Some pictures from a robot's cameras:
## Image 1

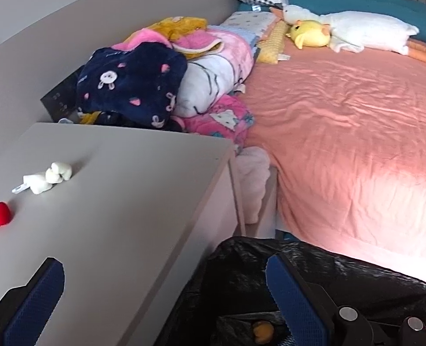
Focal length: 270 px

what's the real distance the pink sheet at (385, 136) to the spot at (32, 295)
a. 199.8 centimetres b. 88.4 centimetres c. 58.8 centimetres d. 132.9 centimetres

b

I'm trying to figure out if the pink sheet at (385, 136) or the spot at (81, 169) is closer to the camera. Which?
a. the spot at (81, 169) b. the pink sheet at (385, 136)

a

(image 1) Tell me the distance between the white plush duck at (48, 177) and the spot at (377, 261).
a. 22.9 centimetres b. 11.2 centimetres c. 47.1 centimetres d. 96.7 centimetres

d

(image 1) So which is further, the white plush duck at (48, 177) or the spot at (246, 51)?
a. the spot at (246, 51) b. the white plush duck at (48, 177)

a

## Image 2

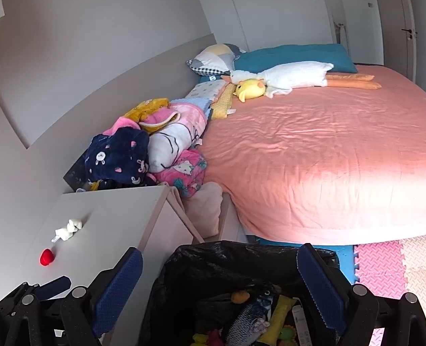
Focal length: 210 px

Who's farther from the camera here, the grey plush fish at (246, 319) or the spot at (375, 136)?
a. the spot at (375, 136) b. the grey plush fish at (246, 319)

a

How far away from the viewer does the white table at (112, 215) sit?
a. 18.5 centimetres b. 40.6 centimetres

b

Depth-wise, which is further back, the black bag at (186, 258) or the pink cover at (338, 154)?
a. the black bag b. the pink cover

b

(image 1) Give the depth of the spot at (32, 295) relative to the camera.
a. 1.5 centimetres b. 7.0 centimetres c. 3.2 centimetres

b

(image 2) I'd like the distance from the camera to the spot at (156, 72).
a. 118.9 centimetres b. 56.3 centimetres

a

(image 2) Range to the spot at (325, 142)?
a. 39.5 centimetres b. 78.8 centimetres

b

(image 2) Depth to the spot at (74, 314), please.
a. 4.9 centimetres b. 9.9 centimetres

a

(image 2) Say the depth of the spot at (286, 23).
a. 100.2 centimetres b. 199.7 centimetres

b

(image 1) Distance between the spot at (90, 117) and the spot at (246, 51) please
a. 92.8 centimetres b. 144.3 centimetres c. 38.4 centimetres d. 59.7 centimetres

d

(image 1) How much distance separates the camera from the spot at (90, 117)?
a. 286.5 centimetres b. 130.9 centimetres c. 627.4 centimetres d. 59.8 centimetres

d

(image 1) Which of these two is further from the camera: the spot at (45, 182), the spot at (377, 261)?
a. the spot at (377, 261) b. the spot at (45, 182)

a

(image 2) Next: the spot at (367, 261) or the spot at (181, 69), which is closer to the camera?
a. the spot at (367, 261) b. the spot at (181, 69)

a

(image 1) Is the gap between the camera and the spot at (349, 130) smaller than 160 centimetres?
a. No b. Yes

b

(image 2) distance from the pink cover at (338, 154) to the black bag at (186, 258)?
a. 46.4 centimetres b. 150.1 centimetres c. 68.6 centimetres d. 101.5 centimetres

c

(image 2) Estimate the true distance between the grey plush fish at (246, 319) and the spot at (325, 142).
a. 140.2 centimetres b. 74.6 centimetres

b

